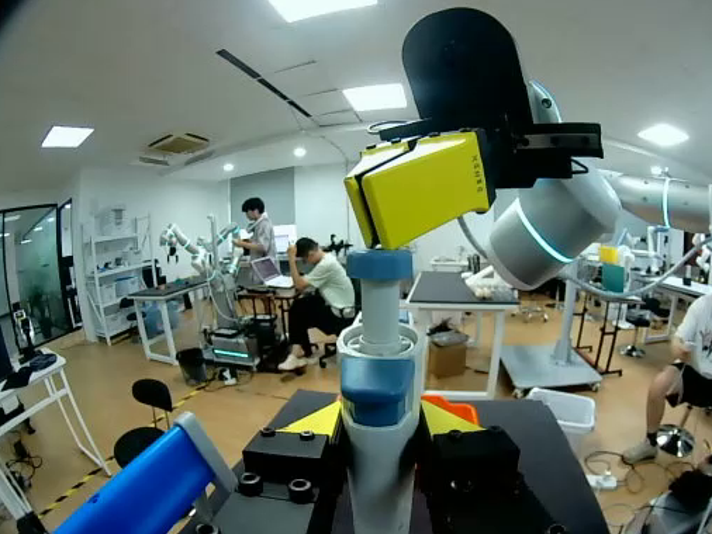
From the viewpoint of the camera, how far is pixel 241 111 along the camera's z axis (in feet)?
9.300

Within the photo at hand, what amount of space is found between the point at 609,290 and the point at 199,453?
2.835 m

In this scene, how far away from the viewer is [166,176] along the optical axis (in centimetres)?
443.7

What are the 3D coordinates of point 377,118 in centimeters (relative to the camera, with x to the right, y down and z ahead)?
(24.9, -191.8, 350.4)

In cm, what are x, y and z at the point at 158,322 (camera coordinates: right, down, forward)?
(-279.6, 70.8, 348.0)

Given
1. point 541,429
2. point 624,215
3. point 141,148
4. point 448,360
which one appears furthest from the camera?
point 624,215

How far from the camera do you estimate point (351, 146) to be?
14.892ft

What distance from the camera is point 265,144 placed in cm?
382.7

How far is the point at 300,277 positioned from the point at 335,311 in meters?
0.409

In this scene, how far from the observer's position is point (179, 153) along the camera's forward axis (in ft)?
12.395

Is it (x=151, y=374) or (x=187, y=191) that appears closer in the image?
(x=151, y=374)

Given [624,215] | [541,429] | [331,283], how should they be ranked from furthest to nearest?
[624,215], [331,283], [541,429]

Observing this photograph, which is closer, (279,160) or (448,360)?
(448,360)

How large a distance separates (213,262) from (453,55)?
10.197 ft

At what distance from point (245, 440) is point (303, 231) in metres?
4.579

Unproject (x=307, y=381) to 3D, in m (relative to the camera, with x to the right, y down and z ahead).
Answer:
(-0.409, 0.931, 2.301)

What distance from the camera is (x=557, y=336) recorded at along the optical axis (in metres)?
2.836

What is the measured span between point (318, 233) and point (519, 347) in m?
4.193

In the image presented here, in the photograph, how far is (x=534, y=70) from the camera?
1812 millimetres

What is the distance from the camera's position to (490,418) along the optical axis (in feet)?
1.937

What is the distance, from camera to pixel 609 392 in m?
1.549

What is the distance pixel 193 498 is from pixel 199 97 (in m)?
3.103

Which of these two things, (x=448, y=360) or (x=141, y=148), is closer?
(x=448, y=360)
